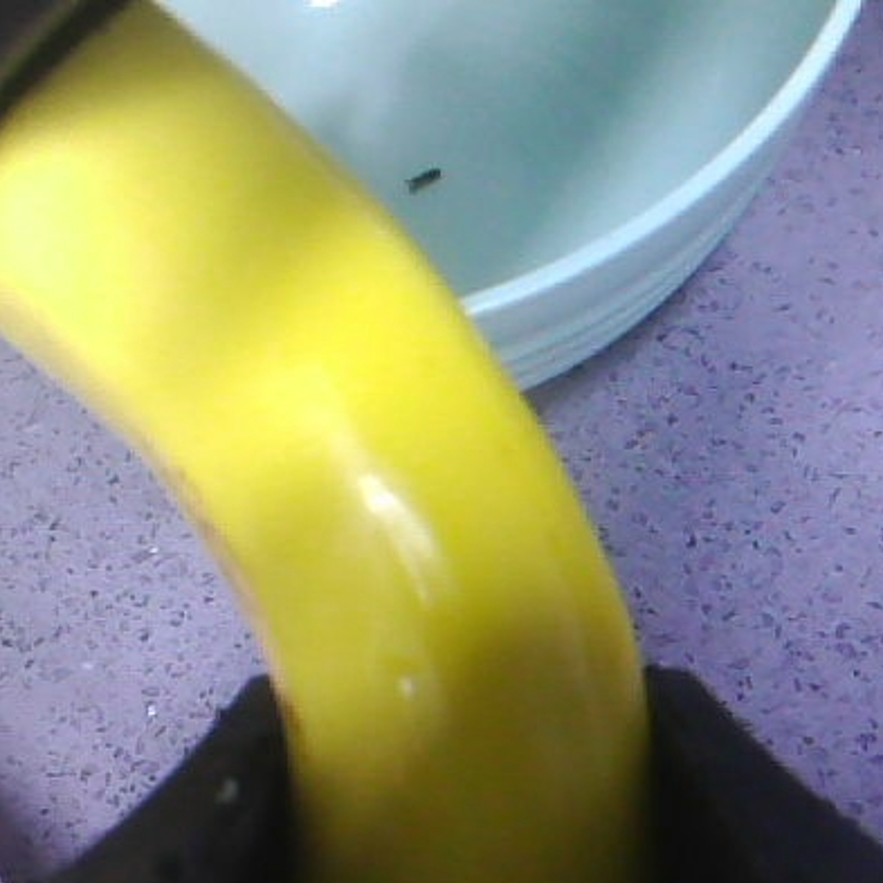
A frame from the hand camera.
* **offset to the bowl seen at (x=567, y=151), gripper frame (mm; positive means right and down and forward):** [+28, -55, +193]
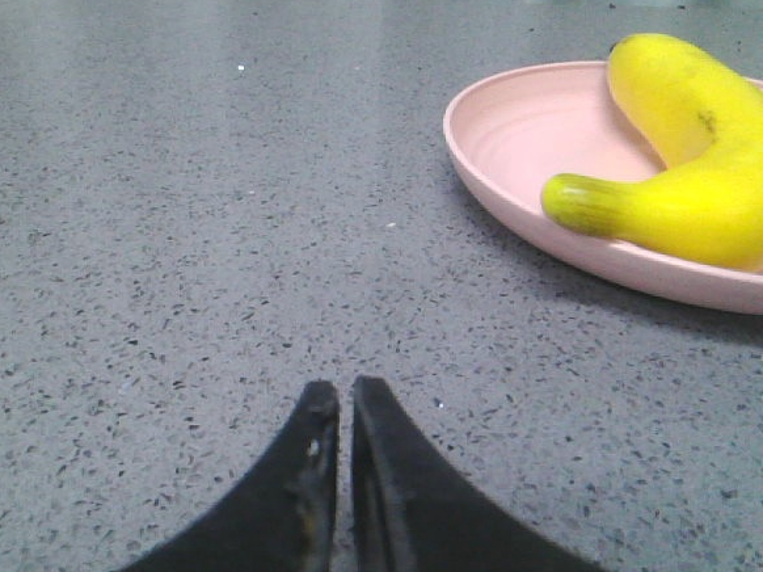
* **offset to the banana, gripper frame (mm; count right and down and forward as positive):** [+106, -21, +88]
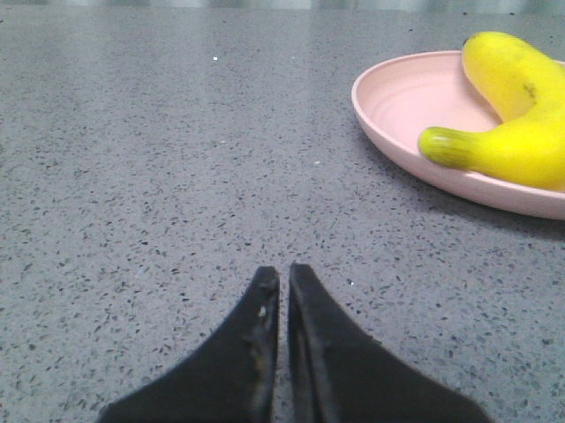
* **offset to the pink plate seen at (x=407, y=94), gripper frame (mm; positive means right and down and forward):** [+95, -28, +228]
